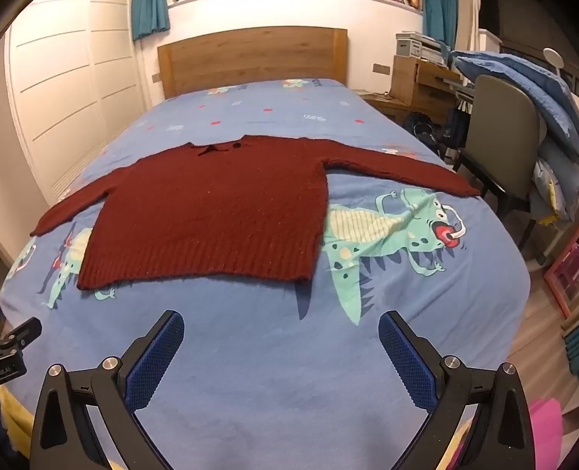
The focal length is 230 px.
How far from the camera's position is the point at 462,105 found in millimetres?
1321

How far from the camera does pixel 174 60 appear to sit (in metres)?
1.441

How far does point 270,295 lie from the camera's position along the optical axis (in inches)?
11.32

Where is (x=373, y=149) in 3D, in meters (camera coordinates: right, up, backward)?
(0.241, 0.246, -0.613)

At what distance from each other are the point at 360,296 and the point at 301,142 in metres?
0.432

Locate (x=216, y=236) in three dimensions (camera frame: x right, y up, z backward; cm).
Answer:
(-11.0, -0.1, -34.5)

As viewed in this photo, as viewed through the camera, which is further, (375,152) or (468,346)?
(375,152)

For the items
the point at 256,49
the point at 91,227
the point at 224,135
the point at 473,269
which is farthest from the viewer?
the point at 256,49

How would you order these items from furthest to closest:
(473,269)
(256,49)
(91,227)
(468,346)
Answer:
(256,49) → (91,227) → (473,269) → (468,346)

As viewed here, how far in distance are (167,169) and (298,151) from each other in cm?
32.1

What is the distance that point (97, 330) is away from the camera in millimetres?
237

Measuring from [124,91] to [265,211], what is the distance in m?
2.049

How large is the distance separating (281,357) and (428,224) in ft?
1.117

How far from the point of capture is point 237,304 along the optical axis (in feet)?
0.916

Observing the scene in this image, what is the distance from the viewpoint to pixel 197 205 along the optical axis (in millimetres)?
397

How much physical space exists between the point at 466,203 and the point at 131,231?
0.722 metres

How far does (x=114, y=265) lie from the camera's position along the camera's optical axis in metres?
0.308

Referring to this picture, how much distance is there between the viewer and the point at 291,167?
47.5 cm

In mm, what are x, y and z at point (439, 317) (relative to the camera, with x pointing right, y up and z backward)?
(204, -110, -255)

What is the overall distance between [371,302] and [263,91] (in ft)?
4.774

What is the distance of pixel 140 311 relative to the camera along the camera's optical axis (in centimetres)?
26.5

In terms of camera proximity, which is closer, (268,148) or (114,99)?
(268,148)

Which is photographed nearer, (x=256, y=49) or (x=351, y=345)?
(x=351, y=345)
